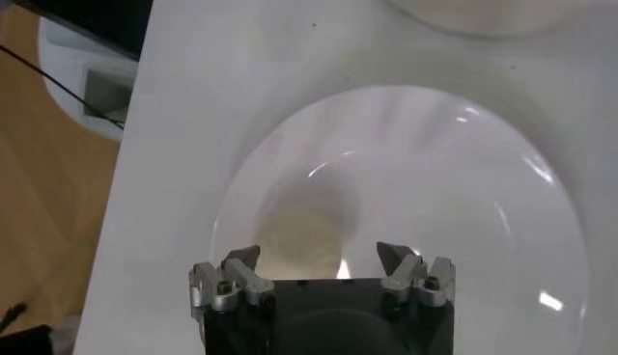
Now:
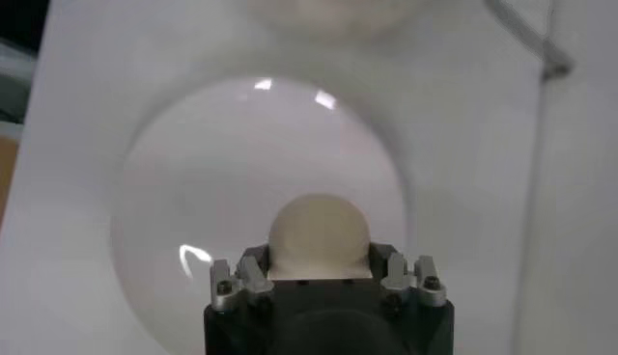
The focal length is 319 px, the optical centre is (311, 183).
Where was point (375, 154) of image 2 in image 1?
[545, 185]
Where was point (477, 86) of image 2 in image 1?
out of view
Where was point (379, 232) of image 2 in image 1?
[541, 286]
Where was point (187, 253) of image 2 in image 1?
hidden
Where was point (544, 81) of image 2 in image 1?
out of view
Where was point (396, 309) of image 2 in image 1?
on the gripper
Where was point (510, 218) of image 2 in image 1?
out of view
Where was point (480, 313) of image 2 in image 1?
out of view
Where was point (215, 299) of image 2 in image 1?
on the gripper
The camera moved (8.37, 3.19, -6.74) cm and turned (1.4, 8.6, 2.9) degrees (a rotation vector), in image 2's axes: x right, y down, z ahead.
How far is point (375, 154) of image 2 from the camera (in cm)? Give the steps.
Same point in image 1: (545, 185)
Lens distortion: small
Without the rotation = (545, 185) rotated by (-1.4, -8.6, -2.9) degrees = (478, 183)
Disparity in x = 478 - 375 = 103 px
Pixels from centre = 478 - 311 = 167 px
Depth = (focal length × move right - pixels from centre × move ahead) / disparity = (319 × 8.37 - 167 × (-6.74)) / 103 = (2670.03 - (-1125.58)) / 103 = 3795.61 / 103 = 36.9 cm
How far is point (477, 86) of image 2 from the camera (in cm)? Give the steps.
Same point in image 1: out of view, so can't triangulate
Depth ≈ 40.0 cm
